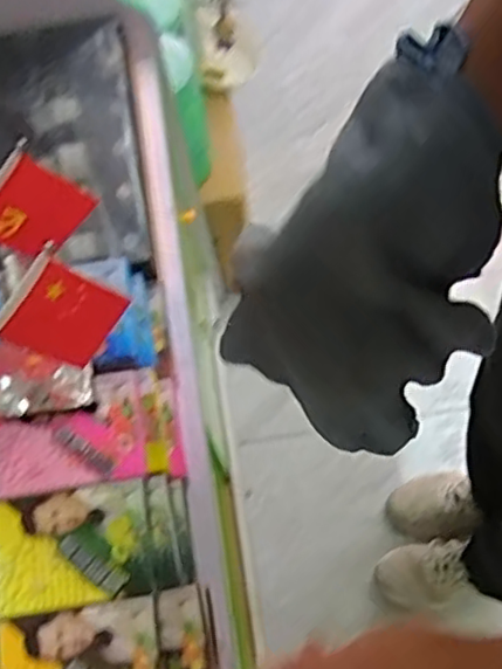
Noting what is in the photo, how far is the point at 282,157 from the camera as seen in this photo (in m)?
1.59

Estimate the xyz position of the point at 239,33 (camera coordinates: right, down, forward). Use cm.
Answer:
(-1.6, -45.8, 125.3)

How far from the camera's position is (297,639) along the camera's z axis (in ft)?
3.89

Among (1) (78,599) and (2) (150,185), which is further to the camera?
(2) (150,185)

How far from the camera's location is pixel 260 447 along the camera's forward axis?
1357 mm

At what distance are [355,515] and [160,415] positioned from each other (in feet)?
2.19

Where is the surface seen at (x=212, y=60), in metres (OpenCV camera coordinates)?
(-0.061, -0.442, 1.322)

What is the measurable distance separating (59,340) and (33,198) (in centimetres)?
12.3

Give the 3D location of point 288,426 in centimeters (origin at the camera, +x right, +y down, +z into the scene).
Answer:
(7.2, 18.0, 139.2)

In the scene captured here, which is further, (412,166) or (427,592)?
(427,592)

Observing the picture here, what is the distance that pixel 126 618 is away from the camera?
60.1cm

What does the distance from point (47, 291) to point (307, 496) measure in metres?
0.83

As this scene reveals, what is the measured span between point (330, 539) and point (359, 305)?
2.873 ft

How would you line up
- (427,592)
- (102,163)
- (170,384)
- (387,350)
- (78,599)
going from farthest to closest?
(427,592)
(102,163)
(170,384)
(78,599)
(387,350)

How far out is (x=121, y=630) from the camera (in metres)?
0.59

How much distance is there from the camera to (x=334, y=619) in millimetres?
1218

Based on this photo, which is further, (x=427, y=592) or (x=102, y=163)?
(x=427, y=592)

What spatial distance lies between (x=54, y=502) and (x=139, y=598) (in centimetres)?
11.8

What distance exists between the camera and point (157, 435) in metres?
0.71

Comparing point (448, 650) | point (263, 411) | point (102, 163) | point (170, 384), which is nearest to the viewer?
point (448, 650)

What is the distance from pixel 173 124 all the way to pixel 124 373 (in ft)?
1.46

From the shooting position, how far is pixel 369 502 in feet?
4.25

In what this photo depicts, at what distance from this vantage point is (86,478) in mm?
661
